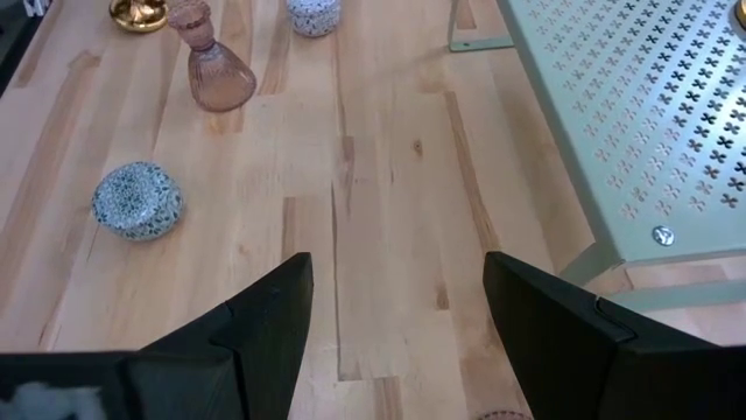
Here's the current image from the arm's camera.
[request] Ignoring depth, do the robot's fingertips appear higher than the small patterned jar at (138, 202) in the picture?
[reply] No
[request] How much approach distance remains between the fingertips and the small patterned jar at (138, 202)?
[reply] 18.5 centimeters
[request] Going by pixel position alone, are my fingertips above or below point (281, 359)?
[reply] Above
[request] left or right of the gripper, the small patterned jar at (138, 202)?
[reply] Left
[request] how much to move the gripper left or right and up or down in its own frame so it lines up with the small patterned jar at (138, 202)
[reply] Left 19.6 centimeters and down 4.3 centimeters
